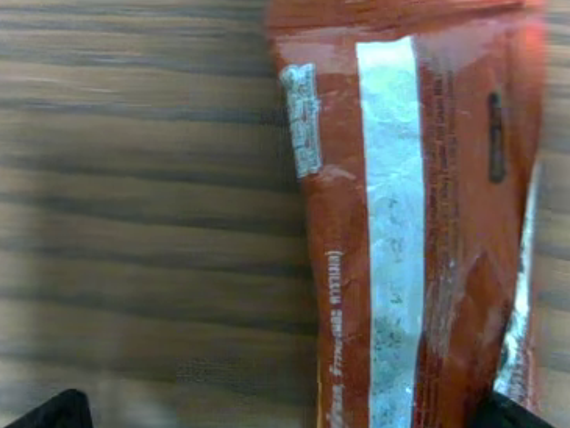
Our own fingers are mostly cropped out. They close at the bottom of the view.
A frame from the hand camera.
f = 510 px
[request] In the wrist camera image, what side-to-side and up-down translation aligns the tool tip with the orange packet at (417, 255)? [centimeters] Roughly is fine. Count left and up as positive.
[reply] -3, 3
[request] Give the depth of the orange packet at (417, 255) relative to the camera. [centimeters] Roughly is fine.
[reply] 10
